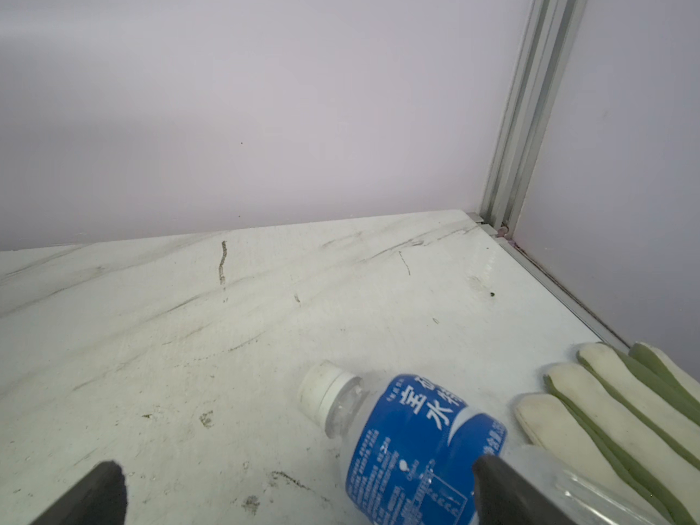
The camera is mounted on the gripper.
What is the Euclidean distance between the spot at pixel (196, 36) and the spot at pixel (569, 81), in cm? Close to 35.2 centimetres.
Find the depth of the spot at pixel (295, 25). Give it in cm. The depth is 33.3 centimetres.
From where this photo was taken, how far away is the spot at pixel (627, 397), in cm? Depth: 24.3 centimetres.
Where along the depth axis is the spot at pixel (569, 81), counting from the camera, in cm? Close to 38.8 centimetres.
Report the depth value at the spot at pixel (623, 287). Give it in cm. Maybe 35.9 centimetres.
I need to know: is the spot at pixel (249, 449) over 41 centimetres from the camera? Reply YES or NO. NO.
